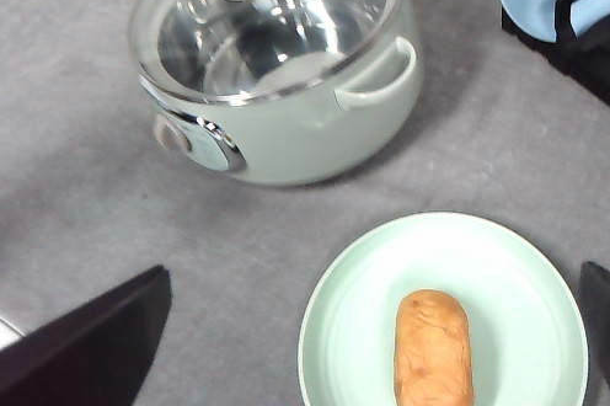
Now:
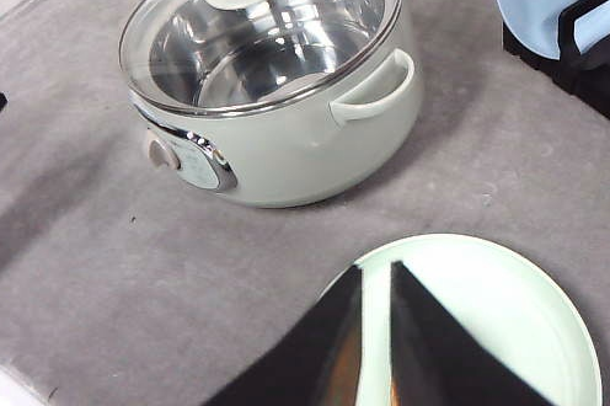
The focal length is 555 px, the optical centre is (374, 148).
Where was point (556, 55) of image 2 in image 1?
[552, 38]
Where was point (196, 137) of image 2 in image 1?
[205, 122]
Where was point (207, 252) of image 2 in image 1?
[217, 229]
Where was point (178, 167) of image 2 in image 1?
[189, 150]
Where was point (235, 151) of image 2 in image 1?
[243, 135]
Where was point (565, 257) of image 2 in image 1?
[556, 234]
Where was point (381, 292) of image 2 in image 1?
[384, 266]
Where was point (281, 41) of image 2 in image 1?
[283, 20]
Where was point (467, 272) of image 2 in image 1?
[465, 248]
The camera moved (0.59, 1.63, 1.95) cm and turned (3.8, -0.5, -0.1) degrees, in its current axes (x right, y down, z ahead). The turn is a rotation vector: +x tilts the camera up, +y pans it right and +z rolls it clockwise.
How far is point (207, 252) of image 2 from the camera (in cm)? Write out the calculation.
Match in image 1: (217, 229)
Lens distortion: small
Corrected for the turn = (217, 229) rotated by (-3.8, 0.5, 0.1) degrees = (220, 266)
Parallax in y = 266 - 252 = 14 px
Pixels from centre = 266 - 148 = 118 px
Depth = (focal length * move down - pixels from centre * move ahead) / parallax = (555 * 1.63 - 118 * 1.95) / 14 = (904.65 - 230.1) / 14 = 674.55 / 14 = 48.2 cm
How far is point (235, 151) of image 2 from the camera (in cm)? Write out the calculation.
Match in image 1: (243, 135)
Lens distortion: small
Corrected for the turn = (243, 135) rotated by (-3.8, 0.5, 0.1) degrees = (248, 172)
Parallax in y = 172 - 151 = 21 px
Pixels from centre = 172 - 148 = 24 px
Depth = (focal length * move down - pixels from centre * move ahead) / parallax = (555 * 1.63 - 24 * 1.95) / 21 = (904.65 - 46.8) / 21 = 857.85 / 21 = 40.9 cm
